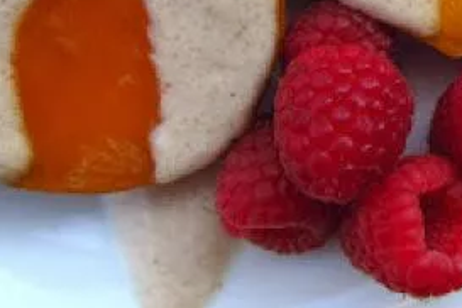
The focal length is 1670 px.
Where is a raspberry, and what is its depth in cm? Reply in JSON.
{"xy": [341, 121], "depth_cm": 22.8}
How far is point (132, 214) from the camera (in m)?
0.254
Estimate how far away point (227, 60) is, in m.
0.245
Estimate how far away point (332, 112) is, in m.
0.228
